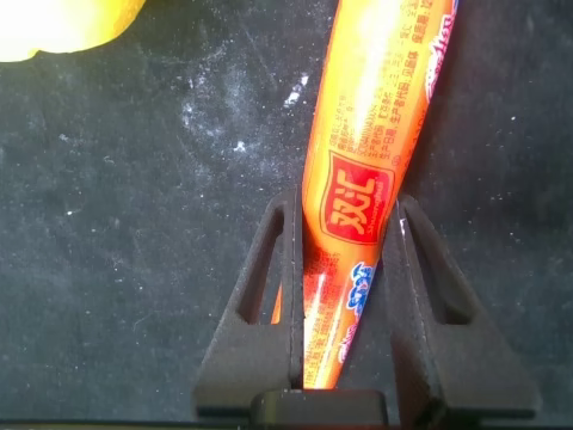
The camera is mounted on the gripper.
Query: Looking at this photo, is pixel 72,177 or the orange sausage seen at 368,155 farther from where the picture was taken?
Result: Pixel 72,177
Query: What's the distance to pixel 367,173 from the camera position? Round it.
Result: 4 inches
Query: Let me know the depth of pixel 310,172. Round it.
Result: 4 inches
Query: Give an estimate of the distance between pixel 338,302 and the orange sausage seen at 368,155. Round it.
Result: 2 inches
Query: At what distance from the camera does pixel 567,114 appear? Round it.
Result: 4 inches
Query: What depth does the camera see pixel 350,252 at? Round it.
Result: 4 inches
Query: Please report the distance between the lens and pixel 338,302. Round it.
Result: 5 inches
